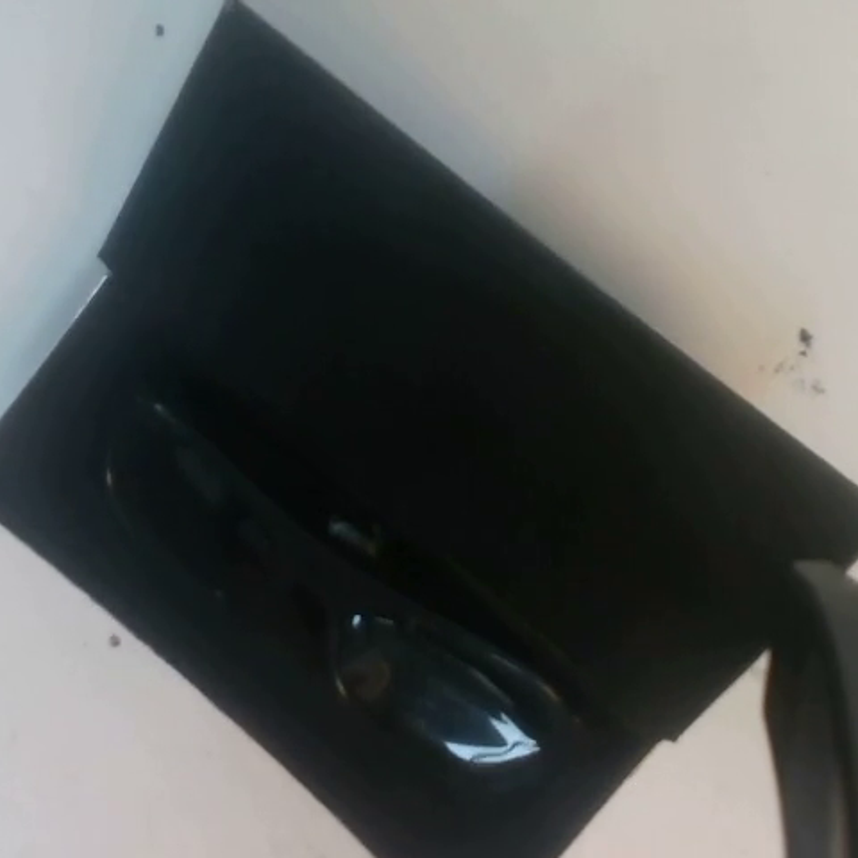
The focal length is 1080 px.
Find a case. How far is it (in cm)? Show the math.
Location: (471, 447)
Endpoints: (107, 272), (687, 726)
Size in pixels = sqrt((687 - 107)^2 + (726 - 272)^2) = 737 px
Physical size: about 17.4 cm
Depth = focal length * physical size / size in pixels = 1080 * 17.4 / 737 = 25.5 cm
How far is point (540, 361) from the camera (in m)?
0.24
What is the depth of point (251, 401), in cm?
26.1
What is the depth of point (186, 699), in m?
0.30
